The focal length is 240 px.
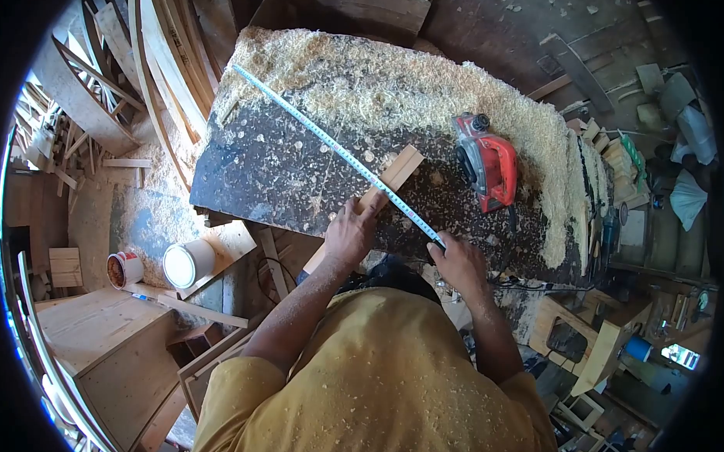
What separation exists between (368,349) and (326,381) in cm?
7.5

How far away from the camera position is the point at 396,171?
463 mm

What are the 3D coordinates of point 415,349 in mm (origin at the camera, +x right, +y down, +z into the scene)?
(68, 156, 265)

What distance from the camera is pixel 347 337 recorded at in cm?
28.2

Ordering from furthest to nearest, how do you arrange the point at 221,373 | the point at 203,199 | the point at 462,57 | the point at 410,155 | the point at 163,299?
1. the point at 163,299
2. the point at 462,57
3. the point at 203,199
4. the point at 410,155
5. the point at 221,373

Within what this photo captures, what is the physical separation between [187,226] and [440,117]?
1.178 metres

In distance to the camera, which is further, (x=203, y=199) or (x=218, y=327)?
(x=218, y=327)

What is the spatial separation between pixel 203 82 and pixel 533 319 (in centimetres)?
258.4

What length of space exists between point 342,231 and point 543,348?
77.77 inches

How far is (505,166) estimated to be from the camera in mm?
449

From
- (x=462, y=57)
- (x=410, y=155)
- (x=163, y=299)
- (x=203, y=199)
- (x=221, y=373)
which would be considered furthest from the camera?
(x=163, y=299)

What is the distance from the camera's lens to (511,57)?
667 mm

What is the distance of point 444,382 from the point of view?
0.657ft

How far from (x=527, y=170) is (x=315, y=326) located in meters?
0.721

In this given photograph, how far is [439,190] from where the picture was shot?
586mm

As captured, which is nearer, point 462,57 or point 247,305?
point 462,57

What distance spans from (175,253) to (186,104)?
1.925ft

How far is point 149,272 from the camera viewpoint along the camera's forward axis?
0.942m

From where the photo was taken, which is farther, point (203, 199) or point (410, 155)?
point (203, 199)

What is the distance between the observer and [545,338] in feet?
4.354

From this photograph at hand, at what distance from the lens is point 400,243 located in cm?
58.9

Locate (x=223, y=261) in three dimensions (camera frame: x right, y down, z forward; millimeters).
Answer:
(-649, 165, 975)

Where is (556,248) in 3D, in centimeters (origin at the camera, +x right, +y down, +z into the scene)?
(64.7, 7.5, 59.1)
